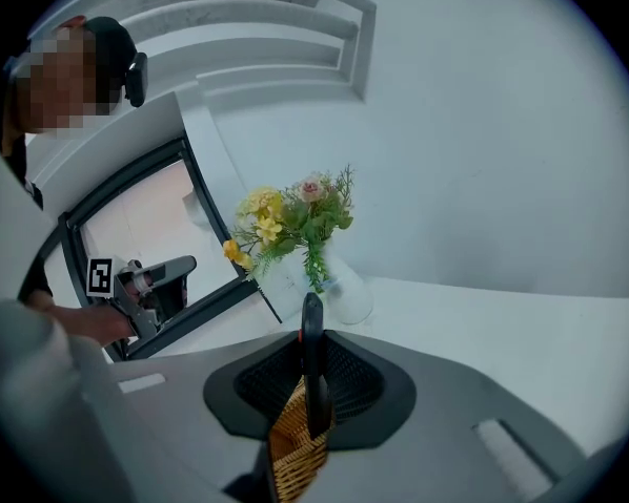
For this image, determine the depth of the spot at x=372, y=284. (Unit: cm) 46 centimeters, roughly.
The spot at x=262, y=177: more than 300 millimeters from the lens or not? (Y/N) Y
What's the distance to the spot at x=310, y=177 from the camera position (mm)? Roughly 264 millimeters from the viewpoint.
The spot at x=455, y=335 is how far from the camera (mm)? The depth is 178 millimeters.
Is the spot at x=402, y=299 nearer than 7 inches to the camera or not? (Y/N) N
